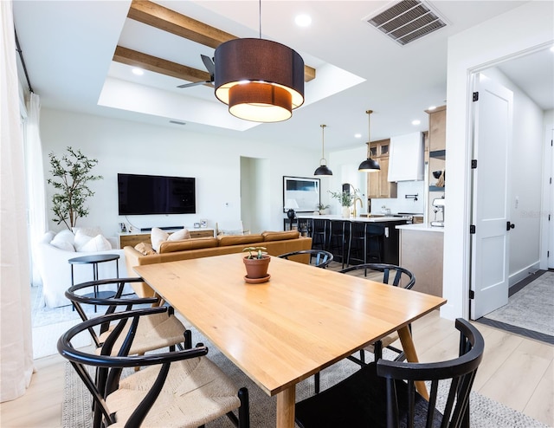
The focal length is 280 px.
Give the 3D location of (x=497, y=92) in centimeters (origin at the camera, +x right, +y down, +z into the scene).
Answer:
(229, -126, 295)

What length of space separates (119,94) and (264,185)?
13.2 ft

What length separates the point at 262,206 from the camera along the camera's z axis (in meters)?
7.92

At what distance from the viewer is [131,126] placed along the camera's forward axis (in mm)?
5609

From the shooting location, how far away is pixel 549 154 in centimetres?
464

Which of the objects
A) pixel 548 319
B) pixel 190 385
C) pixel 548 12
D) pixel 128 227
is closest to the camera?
pixel 190 385

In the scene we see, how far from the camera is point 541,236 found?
471 cm

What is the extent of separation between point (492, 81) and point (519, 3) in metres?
0.74

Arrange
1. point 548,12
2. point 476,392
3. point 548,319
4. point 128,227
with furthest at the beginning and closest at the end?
1. point 128,227
2. point 548,319
3. point 548,12
4. point 476,392

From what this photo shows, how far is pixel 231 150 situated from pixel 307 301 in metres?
6.08

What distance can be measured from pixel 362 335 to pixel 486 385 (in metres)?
1.53

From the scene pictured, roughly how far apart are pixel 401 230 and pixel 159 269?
288 centimetres

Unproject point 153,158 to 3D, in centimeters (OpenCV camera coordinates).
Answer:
(-255, -114, 588)

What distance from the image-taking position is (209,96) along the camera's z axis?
17.9 feet

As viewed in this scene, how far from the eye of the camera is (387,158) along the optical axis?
282 inches

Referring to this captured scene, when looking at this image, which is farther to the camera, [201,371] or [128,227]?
[128,227]

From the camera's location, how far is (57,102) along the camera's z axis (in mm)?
4480

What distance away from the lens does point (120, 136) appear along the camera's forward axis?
5.51 metres

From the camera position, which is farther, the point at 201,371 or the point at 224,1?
the point at 224,1

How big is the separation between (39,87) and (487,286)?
5.97 m

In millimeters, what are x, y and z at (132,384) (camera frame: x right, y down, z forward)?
(-609, 719, 1202)

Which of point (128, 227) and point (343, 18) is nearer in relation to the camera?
point (343, 18)

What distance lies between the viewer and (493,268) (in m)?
2.99
